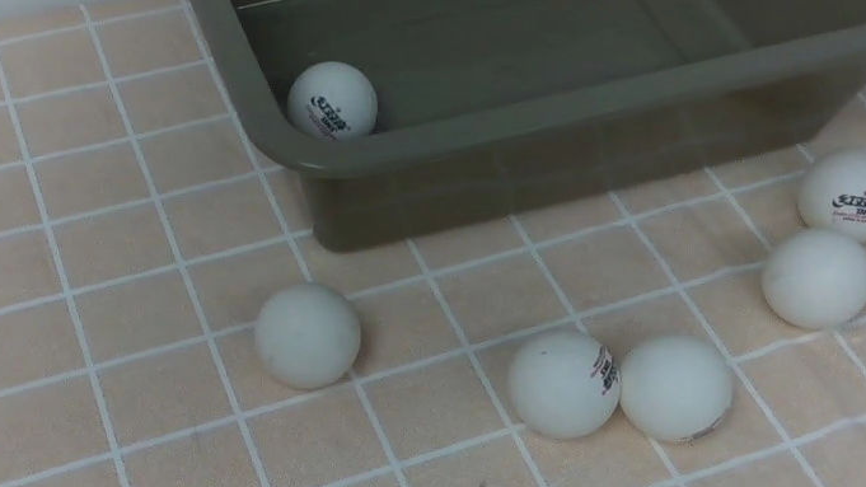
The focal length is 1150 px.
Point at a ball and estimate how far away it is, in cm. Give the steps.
Location: (565, 371)
Edges: (555, 331), (571, 439)
Size in the image = √((571 − 555)² + (439 − 331)²) = 109 px
Actual size ≈ 3.9 cm
Distance from the camera = focal length × actual size / size in the image = 1150 × 3.9 / 109 = 41.1 cm
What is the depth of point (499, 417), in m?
0.437
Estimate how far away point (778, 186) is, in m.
0.515
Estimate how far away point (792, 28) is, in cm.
54.1
